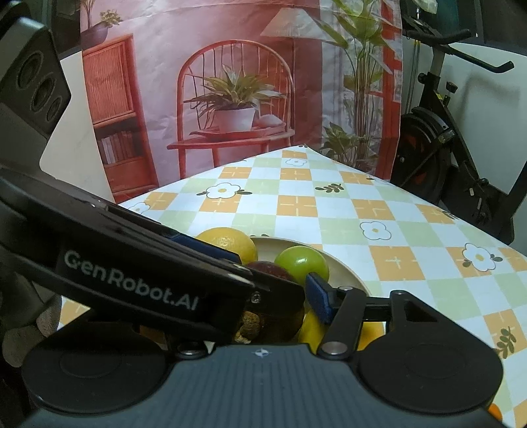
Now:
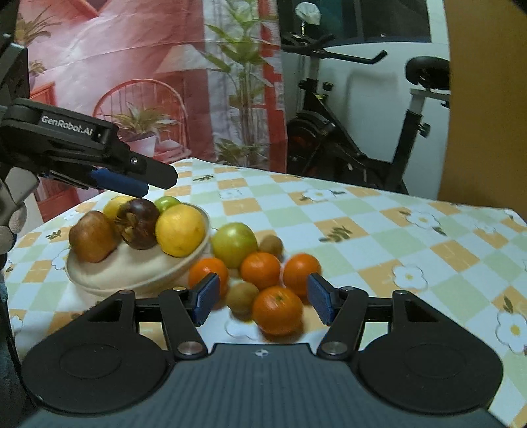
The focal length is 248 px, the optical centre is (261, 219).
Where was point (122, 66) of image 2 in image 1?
[218, 23]
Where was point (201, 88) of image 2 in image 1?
[313, 61]
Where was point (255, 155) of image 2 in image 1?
[364, 148]
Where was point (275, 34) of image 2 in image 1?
[396, 15]
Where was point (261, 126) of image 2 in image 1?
[375, 117]
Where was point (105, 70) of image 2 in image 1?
[197, 25]
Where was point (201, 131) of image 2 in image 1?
[309, 111]
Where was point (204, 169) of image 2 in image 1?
[326, 171]
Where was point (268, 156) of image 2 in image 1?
[378, 151]
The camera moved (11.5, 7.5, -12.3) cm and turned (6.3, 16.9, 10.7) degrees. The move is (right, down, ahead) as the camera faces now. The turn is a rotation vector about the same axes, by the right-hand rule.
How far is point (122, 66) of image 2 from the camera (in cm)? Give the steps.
In image 1: (218, 23)
Lens distortion: too large to triangulate
Depth ≈ 71.8 cm
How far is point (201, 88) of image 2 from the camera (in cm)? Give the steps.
In image 1: (313, 61)
Lens distortion: too large to triangulate
Depth ≈ 93.7 cm
